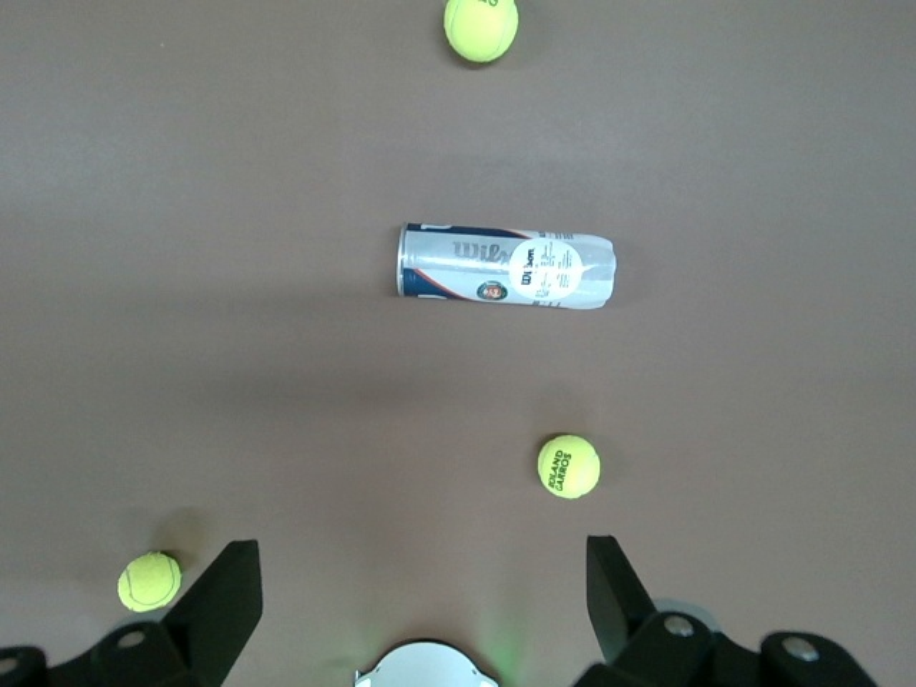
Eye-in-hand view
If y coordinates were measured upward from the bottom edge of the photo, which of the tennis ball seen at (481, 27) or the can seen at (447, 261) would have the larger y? the tennis ball
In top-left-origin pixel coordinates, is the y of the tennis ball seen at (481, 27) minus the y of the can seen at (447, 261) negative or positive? negative
